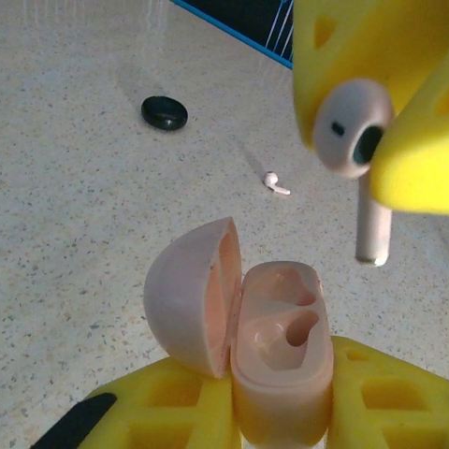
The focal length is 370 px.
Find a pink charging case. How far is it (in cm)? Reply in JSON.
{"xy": [282, 355], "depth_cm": 7.2}
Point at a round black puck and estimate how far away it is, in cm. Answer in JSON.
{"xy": [165, 112], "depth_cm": 38.6}
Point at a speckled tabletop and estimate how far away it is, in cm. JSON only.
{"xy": [74, 216], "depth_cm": 27.5}
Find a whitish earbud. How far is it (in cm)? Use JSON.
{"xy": [353, 126], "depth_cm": 5.4}
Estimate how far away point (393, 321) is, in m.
0.323
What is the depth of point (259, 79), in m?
0.586
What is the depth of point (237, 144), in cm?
42.9
